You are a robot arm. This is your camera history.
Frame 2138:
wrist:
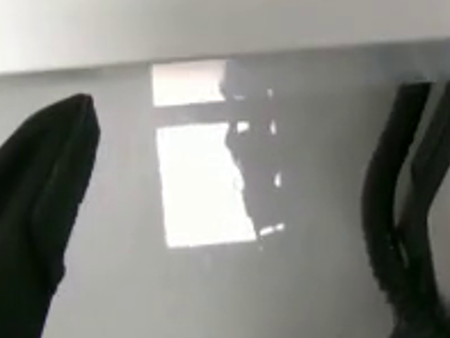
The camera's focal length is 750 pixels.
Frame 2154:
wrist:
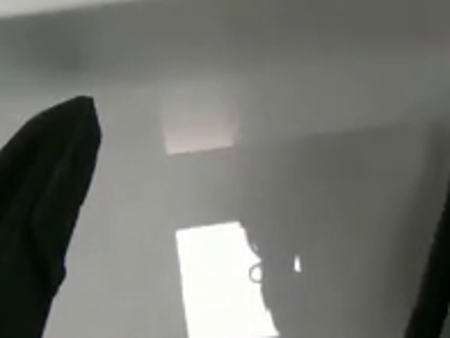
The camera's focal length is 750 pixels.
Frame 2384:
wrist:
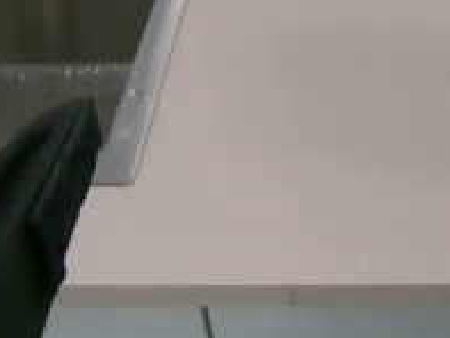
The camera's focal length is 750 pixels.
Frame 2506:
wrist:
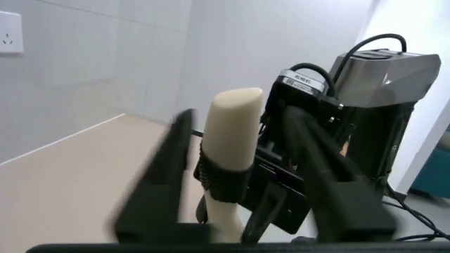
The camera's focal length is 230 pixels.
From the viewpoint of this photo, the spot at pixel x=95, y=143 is 0.801 m away.
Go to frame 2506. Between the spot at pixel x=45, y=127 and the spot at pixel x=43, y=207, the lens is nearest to the spot at pixel x=43, y=207.
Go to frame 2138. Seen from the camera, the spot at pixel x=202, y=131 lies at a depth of 0.601 m.
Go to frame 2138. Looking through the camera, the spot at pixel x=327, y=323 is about 0.631 m away.
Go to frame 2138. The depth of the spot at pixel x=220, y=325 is 0.633 m.
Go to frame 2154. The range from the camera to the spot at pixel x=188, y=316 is 0.583 m.
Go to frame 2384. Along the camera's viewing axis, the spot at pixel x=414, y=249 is 0.344 m out.
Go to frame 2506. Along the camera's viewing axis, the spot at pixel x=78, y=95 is 0.780 m out.
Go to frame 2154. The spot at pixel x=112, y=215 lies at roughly 0.583 m from the camera.
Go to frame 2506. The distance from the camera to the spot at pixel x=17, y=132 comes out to 0.606 m.
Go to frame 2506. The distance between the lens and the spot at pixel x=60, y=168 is 0.626 m.
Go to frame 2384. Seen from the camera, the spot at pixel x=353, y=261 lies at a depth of 0.344 m.
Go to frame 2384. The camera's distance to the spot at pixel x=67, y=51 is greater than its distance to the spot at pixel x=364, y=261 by 0.408 m.
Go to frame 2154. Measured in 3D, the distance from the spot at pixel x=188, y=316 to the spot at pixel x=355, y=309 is 0.128 m.
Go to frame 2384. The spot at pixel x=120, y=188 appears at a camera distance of 0.398 m.
